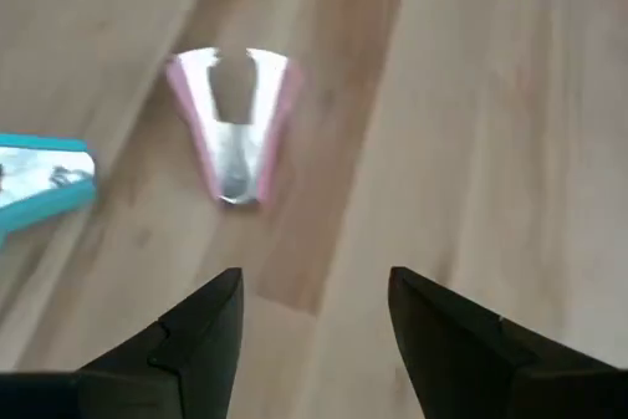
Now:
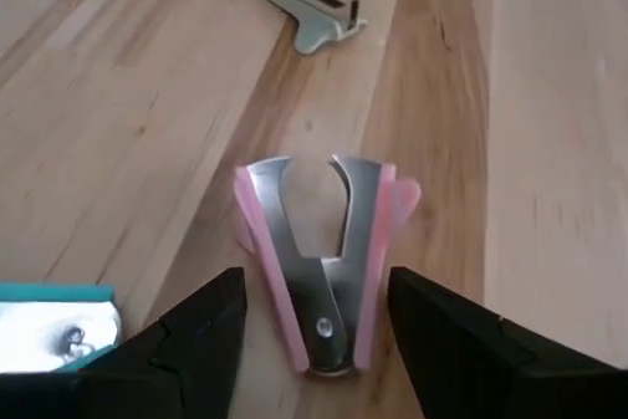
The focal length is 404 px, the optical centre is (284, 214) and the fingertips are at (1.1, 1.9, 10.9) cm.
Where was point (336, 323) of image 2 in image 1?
[244, 170]
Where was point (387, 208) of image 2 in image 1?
[289, 91]
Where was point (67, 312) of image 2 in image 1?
[55, 157]
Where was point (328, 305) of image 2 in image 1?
[239, 157]
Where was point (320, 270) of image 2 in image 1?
[233, 132]
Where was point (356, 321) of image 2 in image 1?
[258, 168]
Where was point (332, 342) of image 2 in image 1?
[240, 182]
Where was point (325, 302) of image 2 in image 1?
[237, 155]
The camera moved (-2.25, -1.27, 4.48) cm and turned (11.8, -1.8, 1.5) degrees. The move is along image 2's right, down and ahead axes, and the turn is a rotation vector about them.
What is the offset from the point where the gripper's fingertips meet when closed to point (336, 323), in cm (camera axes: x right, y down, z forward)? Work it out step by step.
Match in image 1: (244, 170)
Lens distortion: small
Corrected for the turn = (244, 170) rotated by (-11.8, 1.8, -1.5) degrees = (257, 254)
Disparity in x = 257 - 336 = -79 px
Pixels from centre = 257 - 284 = -27 px
Depth = (focal length × move right - pixels from centre × move ahead) / disparity = (404 × (-2.25) - (-27) × 4.48) / (-79) = (-909 - (-120.96)) / (-79) = -788.04 / (-79) = 10.0 cm
Right of the camera = (x - centre x) × depth / focal length = (336 - 284) × 10.0 / 404 = 1.3 cm
Down from the camera = (y - centre y) × depth / focal length = (323 - 214) × 10.0 / 404 = 2.7 cm
Offset = (right, down, depth) - fingertips = (1.3, 2.7, 10.0) - (1.1, 1.9, 10.9) = (0.2, 0.8, -0.9) cm
Would closing now pinch that exact spot? yes
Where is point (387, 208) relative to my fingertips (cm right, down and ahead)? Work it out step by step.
Match in image 1: (289, 91)
Lens distortion: small
Corrected for the turn = (289, 91) rotated by (-11.8, 1.8, -1.5) degrees = (299, 177)
Disparity in x = 299 - 387 = -88 px
Pixels from centre = 299 - 284 = 15 px
Depth = (focal length × move right - pixels from centre × move ahead) / disparity = (404 × (-2.25) - 15 × 4.48) / (-88) = (-909 - 67.2) / (-88) = -976.2 / (-88) = 11.1 cm
Right of the camera = (x - centre x) × depth / focal length = (387 - 284) × 11.1 / 404 = 2.8 cm
Down from the camera = (y - centre y) × depth / focal length = (208 - 214) × 11.1 / 404 = -0.2 cm
Offset = (right, down, depth) - fingertips = (2.8, -0.2, 11.1) - (1.1, 1.9, 10.9) = (1.7, -2.1, 0.2) cm
Would closing now pinch that exact spot? no
